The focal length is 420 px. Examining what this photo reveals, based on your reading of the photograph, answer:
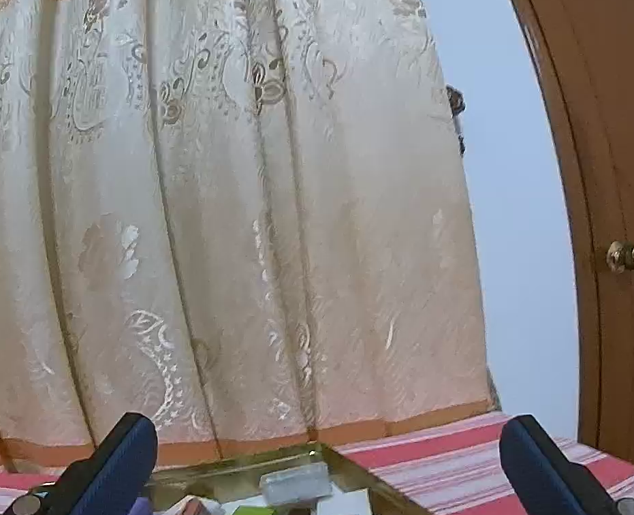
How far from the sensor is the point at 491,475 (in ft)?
1.129

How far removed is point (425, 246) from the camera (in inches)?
19.81

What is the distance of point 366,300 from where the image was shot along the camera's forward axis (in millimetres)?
488

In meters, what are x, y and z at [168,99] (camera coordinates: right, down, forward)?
(-0.204, -0.220, 0.524)

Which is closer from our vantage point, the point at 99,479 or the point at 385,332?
the point at 99,479

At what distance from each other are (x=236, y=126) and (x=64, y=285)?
27.9 centimetres

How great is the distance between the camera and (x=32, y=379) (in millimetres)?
403

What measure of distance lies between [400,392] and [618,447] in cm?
58.4

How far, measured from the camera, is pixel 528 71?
0.675m

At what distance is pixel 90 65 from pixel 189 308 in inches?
13.19

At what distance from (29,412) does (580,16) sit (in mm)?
1281

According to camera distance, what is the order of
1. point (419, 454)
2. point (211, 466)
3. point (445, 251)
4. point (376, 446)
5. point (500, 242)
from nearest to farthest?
point (211, 466) → point (419, 454) → point (376, 446) → point (445, 251) → point (500, 242)

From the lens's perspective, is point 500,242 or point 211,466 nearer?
point 211,466

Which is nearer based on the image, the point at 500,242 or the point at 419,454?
the point at 419,454

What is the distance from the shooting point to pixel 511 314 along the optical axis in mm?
620

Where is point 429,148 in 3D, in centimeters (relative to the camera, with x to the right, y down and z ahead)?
(14.0, -13.9, 50.3)

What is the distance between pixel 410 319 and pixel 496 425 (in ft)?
0.606

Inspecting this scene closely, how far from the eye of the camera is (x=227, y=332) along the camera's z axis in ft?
1.547

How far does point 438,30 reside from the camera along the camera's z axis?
653mm

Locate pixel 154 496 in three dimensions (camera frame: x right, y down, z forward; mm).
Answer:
(-152, 214, 317)

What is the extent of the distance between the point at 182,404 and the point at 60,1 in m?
0.647

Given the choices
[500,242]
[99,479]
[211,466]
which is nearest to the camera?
[99,479]

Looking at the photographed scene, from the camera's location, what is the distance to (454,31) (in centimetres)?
65.8
